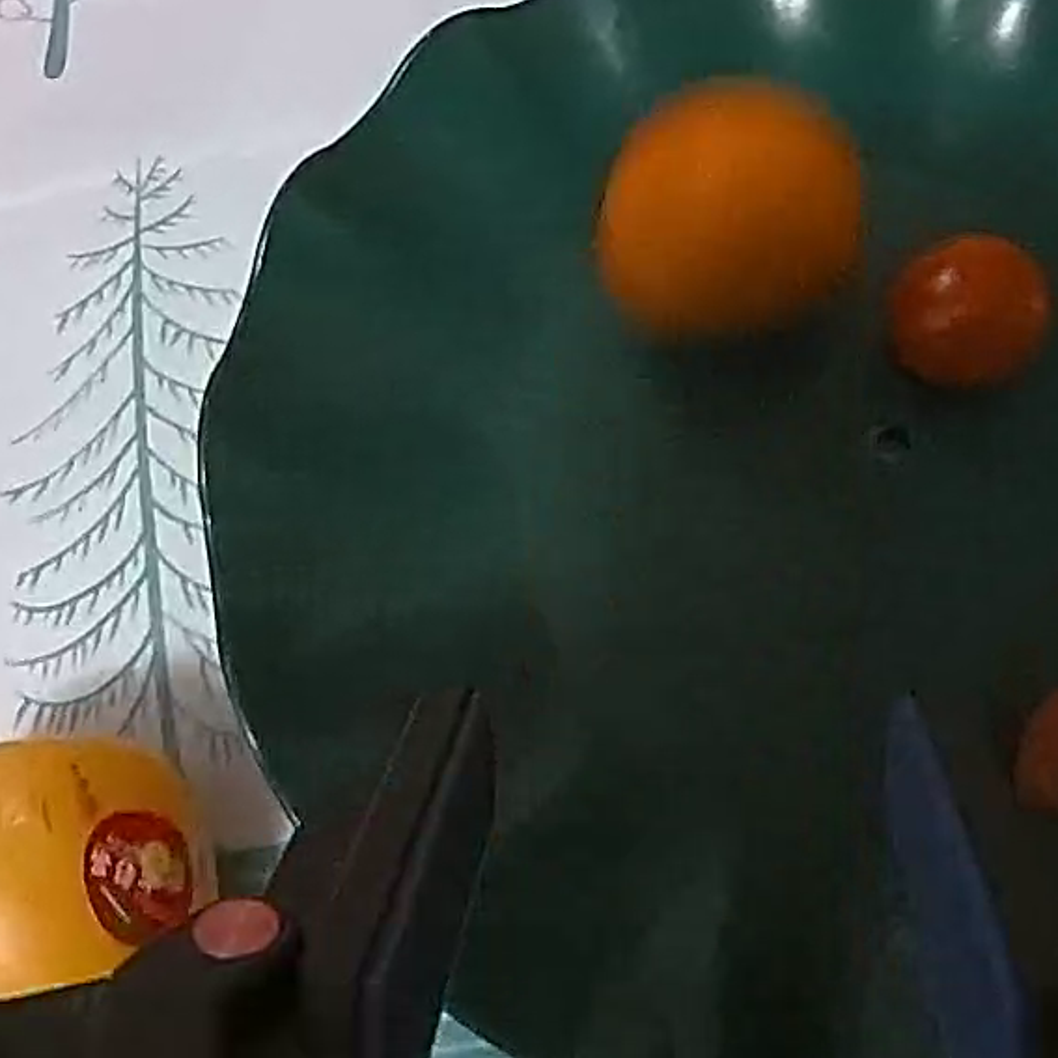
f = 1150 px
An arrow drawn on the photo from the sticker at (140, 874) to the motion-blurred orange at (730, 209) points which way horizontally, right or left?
right
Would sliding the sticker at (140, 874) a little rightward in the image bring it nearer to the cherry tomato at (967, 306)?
yes
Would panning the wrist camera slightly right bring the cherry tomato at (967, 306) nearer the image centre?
yes
